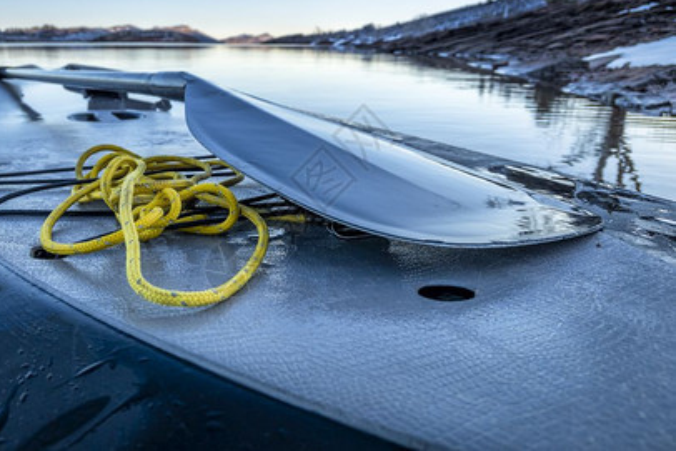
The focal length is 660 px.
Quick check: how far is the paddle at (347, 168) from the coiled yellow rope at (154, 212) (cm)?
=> About 22.5 centimetres
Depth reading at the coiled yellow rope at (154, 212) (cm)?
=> About 72.1 centimetres
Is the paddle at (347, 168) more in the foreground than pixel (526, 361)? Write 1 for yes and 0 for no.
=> 0
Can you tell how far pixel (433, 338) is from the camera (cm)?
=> About 56.4 centimetres
